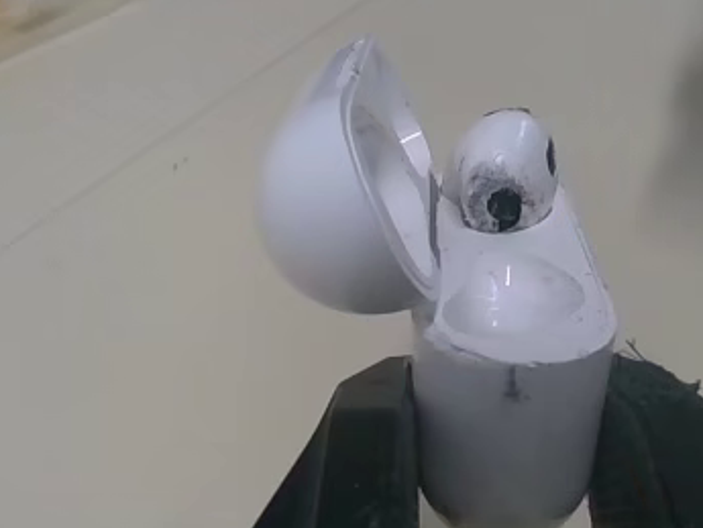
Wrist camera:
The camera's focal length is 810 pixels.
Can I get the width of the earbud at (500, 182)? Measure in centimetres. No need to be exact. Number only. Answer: 1
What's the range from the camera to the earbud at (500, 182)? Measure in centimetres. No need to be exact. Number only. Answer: 8
